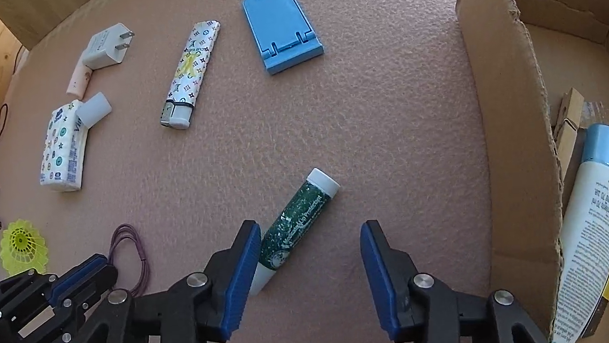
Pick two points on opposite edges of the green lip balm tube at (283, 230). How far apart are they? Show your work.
True size ≈ 1.5 cm
Edge pixels: (273, 223), (298, 241)
Size in the image = √((298 − 273)² + (241 − 223)²) = 31 px
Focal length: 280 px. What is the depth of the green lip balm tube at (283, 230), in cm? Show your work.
Distance from the camera = focal length × true size ÷ size in the image = 280 × 1.5 ÷ 31 = 13.5 cm
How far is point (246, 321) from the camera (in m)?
0.128
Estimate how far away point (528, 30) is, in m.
0.130
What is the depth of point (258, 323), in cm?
12.6
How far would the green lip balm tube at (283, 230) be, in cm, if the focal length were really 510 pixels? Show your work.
Distance from the camera = focal length × true size ÷ size in the image = 510 × 1.5 ÷ 31 = 24.7 cm
